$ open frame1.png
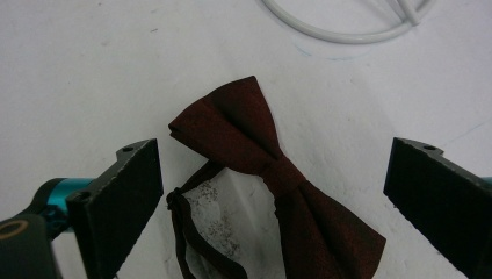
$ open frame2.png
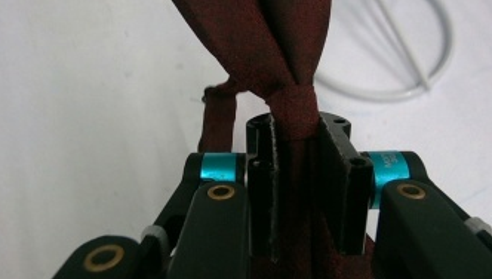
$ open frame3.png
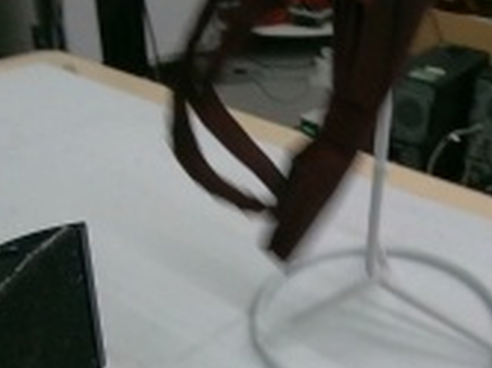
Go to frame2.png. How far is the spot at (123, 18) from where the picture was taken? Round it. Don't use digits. Twenty-two centimetres.
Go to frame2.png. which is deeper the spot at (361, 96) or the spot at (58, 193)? The spot at (361, 96).
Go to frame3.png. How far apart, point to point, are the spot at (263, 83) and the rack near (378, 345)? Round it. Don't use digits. Two hundred thirty centimetres.
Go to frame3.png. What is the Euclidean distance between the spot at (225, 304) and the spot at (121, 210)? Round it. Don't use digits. Thirteen centimetres.
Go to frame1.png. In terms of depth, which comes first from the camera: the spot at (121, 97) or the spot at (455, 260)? The spot at (455, 260).
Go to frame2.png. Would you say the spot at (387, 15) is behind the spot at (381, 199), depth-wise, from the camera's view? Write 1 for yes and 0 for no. 1
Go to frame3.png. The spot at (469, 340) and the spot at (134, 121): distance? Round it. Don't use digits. Thirty-seven centimetres.
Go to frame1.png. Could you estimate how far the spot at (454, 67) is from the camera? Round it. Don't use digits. Sixteen centimetres.
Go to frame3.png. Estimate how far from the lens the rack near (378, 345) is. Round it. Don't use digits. Thirty-two centimetres.
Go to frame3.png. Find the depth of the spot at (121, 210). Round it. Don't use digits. Forty-five centimetres.
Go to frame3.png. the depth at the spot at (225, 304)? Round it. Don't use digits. Thirty-five centimetres.
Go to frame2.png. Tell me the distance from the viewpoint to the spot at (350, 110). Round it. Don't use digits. Twenty-one centimetres.
